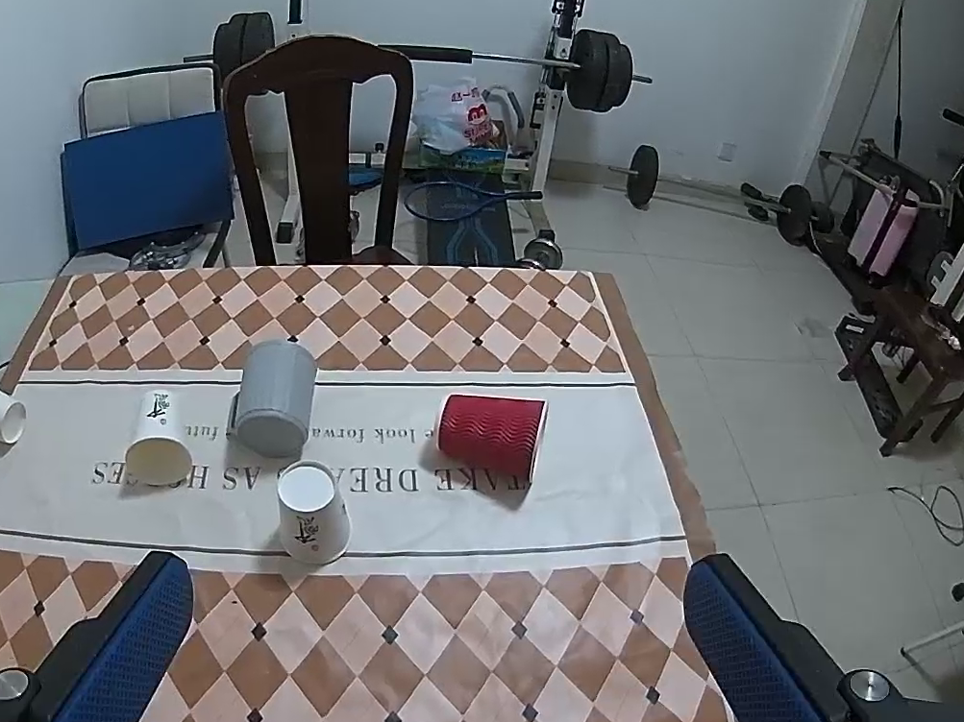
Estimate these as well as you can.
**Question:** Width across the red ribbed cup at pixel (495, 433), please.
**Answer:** roughly 72 millimeters

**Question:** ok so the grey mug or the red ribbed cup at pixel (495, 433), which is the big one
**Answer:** the grey mug

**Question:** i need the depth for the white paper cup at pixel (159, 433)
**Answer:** roughly 556 millimeters

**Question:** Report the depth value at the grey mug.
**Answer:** roughly 592 millimeters

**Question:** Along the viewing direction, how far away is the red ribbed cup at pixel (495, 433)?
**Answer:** roughly 596 millimeters

